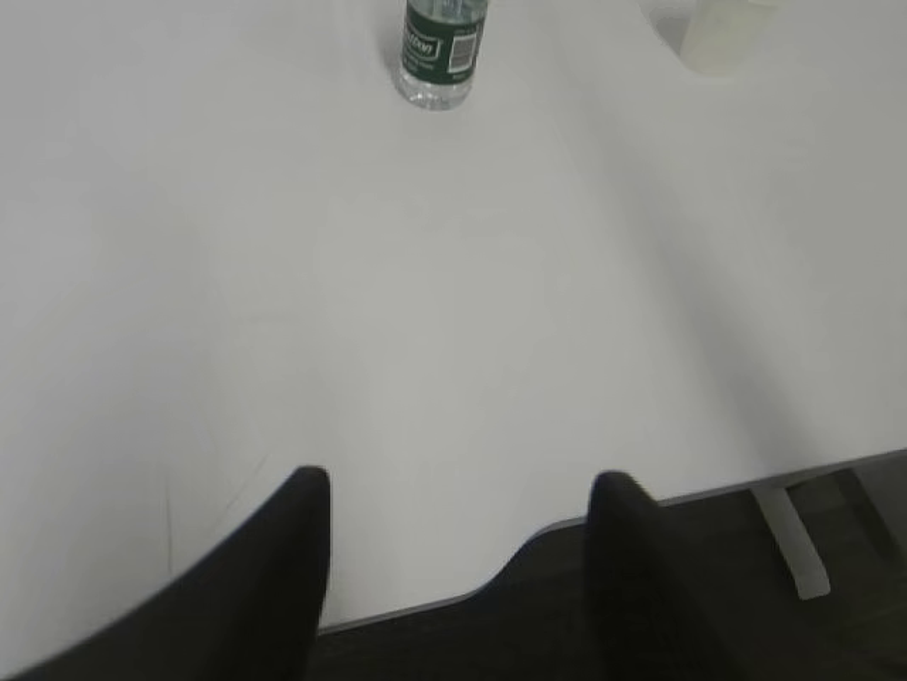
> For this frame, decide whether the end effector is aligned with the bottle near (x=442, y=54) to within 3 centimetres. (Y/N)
N.
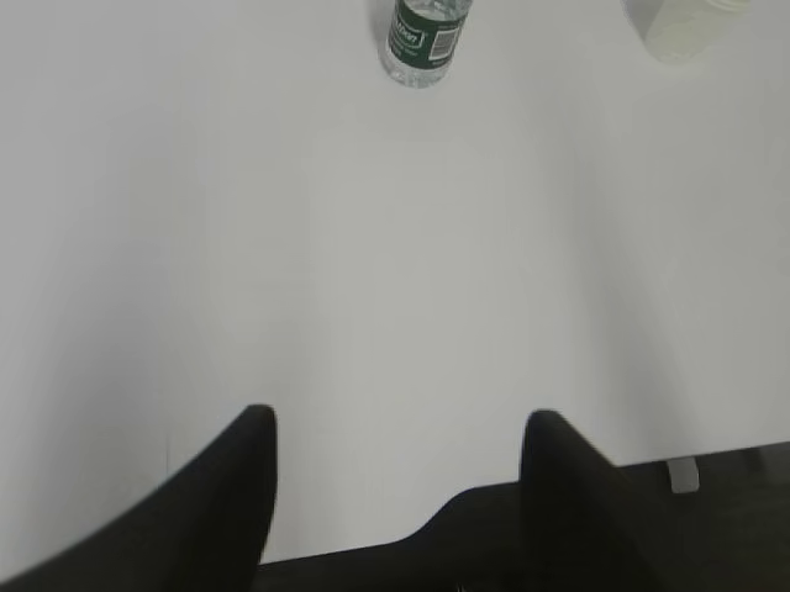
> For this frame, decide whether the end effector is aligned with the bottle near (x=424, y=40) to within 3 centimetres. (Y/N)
N.
